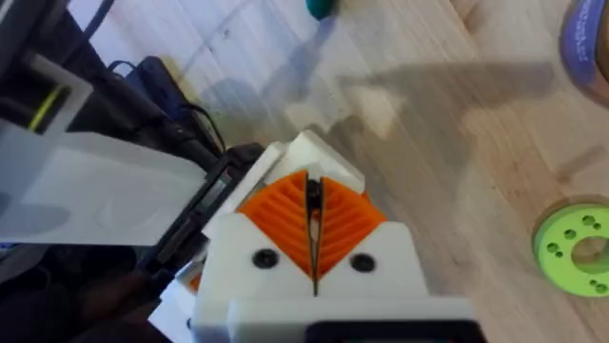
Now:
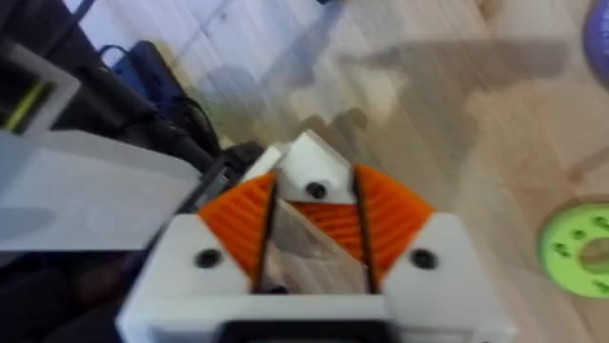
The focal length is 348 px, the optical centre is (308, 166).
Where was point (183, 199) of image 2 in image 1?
[193, 197]
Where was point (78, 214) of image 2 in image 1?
[94, 207]
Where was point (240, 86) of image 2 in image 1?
[242, 97]
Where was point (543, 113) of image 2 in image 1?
[530, 118]
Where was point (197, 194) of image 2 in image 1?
[204, 192]
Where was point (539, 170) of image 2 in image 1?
[528, 172]
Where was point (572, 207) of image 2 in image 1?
[562, 207]
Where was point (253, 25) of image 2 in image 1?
[254, 40]
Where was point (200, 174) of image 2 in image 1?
[205, 173]
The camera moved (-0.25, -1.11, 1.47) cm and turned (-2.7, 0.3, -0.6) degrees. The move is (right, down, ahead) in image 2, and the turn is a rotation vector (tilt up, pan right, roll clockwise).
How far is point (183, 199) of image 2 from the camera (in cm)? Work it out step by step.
Same point in image 1: (193, 197)
Lens distortion: small
With the camera's turn undone = (193, 197) rotated by (2.7, -0.3, 0.6) degrees = (191, 179)
Parallax in y = 179 - 199 = -20 px
Pixels from centre = 179 - 166 = 13 px
Depth = (focal length * move down - pixels from centre * move ahead) / parallax = (348 * (-1.11) - 13 * 1.47) / (-20) = (-386.28 - 19.11) / (-20) = -405.39 / (-20) = 20.3 cm
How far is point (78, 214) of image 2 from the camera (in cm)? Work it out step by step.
Same point in image 1: (94, 207)
Lens distortion: small
With the camera's turn undone = (94, 207) rotated by (2.7, -0.3, 0.6) degrees = (92, 188)
Parallax in y = 188 - 214 = -26 px
Pixels from centre = 188 - 166 = 22 px
Depth = (focal length * move down - pixels from centre * move ahead) / parallax = (348 * (-1.11) - 22 * 1.47) / (-26) = (-386.28 - 32.34) / (-26) = -418.62 / (-26) = 16.1 cm
